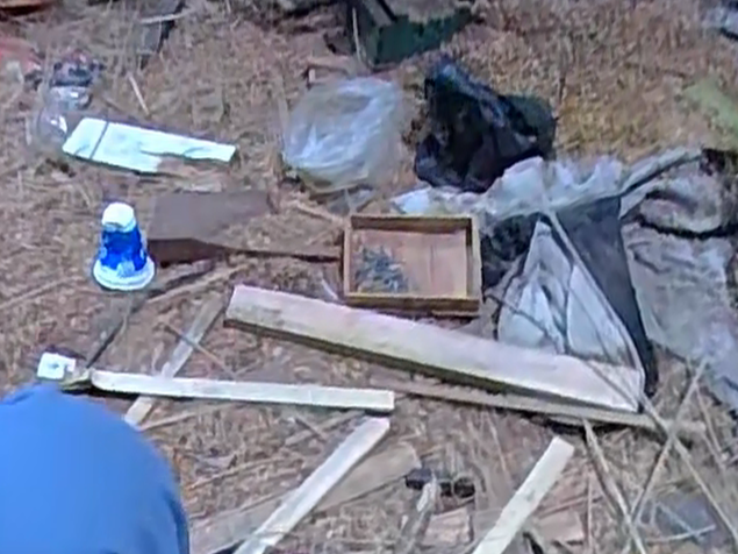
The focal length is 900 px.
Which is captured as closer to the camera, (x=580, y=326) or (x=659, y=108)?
(x=580, y=326)

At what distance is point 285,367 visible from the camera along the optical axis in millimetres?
1011

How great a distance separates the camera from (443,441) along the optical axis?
3.213 ft

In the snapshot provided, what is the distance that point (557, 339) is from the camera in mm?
1027

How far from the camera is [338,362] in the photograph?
1016 millimetres

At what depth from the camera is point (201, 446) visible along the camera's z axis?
929 millimetres

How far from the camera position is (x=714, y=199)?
111.6cm

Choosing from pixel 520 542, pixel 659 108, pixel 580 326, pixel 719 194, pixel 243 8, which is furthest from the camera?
pixel 243 8

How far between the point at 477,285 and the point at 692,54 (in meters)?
0.626

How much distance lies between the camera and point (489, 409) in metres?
0.992

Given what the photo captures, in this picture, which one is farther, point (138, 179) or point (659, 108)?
point (659, 108)

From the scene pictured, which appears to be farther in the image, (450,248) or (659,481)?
(450,248)

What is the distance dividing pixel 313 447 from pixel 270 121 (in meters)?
0.452

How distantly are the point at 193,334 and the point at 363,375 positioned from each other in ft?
0.654

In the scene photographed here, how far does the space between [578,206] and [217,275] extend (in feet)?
1.411

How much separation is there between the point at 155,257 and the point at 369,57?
0.435 meters

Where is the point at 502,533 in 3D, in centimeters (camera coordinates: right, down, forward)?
(12.9, 24.7, 87.8)

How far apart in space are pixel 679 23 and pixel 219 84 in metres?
0.733

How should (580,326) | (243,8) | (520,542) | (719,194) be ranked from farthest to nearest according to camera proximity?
1. (243,8)
2. (719,194)
3. (580,326)
4. (520,542)

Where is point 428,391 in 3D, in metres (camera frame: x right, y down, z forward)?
(0.066, 0.127, 1.009)

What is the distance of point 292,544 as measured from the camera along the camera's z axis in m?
0.871

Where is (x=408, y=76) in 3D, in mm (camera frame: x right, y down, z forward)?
(52, -265, 1199)

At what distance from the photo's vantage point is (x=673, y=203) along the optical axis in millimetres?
1108
